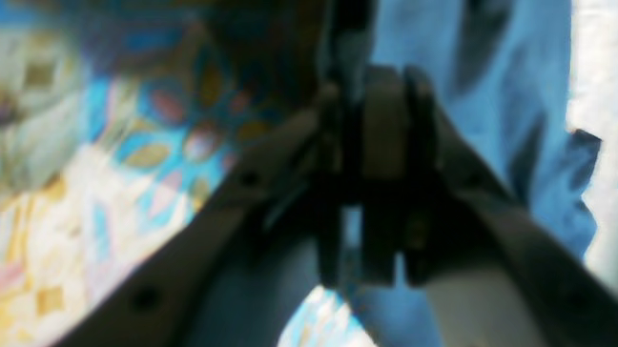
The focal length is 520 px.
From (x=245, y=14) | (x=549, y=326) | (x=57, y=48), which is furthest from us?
(x=245, y=14)

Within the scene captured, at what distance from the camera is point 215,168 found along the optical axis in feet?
0.648

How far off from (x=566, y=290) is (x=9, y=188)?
0.463 feet

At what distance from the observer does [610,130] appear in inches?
29.32

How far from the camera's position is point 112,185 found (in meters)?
0.170

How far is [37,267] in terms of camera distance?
0.159 meters

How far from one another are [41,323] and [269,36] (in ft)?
0.394

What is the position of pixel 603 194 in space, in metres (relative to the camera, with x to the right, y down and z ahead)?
(0.489, 0.037, 0.812)

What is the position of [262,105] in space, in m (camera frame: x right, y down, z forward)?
(-0.018, -0.027, 0.207)

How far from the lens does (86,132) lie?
160 millimetres

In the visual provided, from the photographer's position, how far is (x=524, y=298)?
6.3cm

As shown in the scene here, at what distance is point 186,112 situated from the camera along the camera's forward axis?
0.599 ft

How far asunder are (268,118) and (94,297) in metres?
0.086

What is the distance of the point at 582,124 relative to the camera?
610mm

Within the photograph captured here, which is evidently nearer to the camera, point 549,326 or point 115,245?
point 549,326

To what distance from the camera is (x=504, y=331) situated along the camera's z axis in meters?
0.069

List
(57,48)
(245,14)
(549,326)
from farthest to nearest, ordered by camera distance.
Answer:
1. (245,14)
2. (57,48)
3. (549,326)

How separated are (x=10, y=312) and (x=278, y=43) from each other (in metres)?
0.123

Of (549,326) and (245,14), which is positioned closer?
(549,326)

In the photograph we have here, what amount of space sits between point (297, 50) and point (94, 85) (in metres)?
0.081

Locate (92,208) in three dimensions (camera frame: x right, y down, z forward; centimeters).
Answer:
(-6.4, 1.0, 16.7)

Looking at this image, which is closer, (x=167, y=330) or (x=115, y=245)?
(x=167, y=330)

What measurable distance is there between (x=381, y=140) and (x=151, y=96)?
0.098 m
